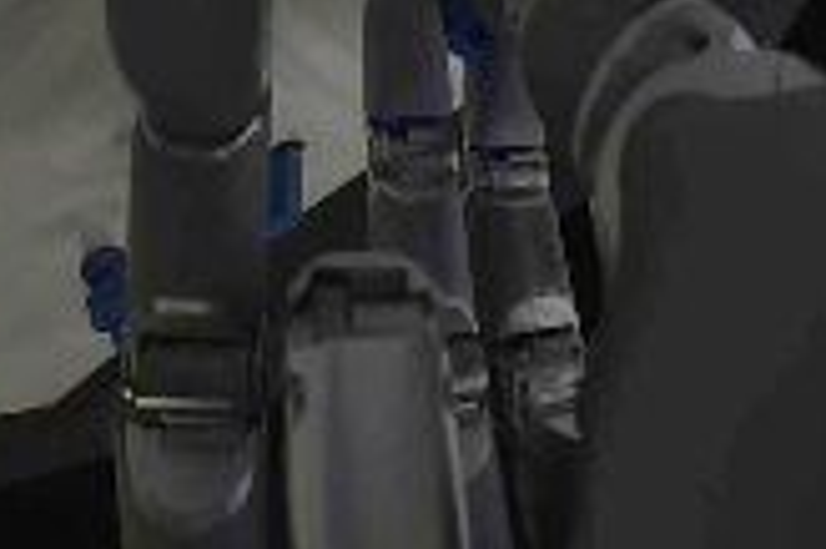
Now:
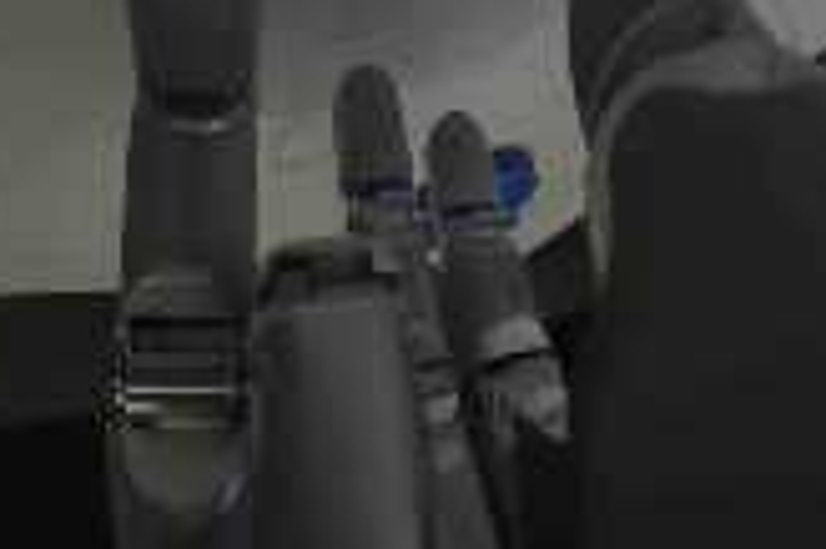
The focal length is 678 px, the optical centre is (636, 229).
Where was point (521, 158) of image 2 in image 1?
out of view
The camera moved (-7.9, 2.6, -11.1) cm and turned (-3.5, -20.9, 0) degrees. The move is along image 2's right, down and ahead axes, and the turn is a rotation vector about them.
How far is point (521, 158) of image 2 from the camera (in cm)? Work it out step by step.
Same point in image 1: out of view, so can't triangulate
Estimated depth: about 27.5 cm
